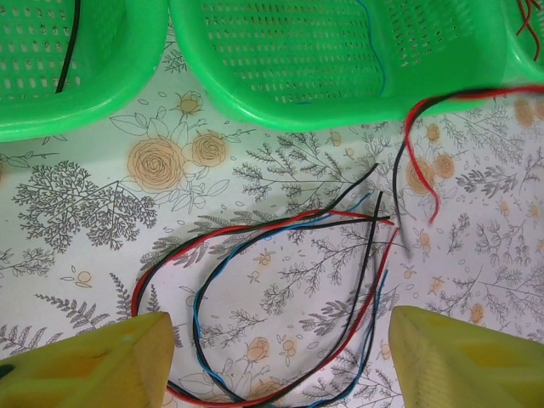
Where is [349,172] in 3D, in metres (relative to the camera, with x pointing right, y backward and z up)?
(0.070, -0.311, 0.030)

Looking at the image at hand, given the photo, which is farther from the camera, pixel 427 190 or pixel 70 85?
pixel 427 190

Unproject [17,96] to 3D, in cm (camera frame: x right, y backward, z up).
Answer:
(-16.6, -21.2, 7.0)

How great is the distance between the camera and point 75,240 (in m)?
0.217

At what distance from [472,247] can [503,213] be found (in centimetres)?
7.2

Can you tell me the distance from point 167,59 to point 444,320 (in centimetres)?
25.7

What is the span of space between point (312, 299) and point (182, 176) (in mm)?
147

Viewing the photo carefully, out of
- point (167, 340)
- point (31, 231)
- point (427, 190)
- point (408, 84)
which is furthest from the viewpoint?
point (427, 190)

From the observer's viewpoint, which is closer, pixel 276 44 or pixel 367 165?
pixel 276 44

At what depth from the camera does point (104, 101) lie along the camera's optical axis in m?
0.145

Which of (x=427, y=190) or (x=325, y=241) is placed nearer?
(x=325, y=241)

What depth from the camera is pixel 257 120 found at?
0.577 feet

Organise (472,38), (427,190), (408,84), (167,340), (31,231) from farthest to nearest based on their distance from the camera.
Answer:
(427,190) → (408,84) → (472,38) → (31,231) → (167,340)

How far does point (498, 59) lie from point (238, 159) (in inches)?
8.77

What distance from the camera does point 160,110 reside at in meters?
0.249

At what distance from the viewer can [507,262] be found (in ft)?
1.263

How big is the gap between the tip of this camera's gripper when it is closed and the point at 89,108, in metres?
0.121

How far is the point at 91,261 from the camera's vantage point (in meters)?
0.220

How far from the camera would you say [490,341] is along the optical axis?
71mm

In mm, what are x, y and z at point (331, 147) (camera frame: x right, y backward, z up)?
(52, -306, 53)

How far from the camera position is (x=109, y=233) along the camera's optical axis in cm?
22.6

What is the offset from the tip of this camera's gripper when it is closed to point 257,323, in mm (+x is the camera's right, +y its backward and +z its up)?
(-16, -166, -59)

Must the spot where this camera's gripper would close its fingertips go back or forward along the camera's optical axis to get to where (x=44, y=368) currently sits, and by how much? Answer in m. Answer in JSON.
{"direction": "back", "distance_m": 0.029}

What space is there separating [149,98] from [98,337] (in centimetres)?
21.0

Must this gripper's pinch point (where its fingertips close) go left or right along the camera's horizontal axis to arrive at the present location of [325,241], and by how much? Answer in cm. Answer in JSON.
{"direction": "right", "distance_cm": 4.3}

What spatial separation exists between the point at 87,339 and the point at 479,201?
413mm

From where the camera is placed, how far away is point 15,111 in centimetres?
13.0
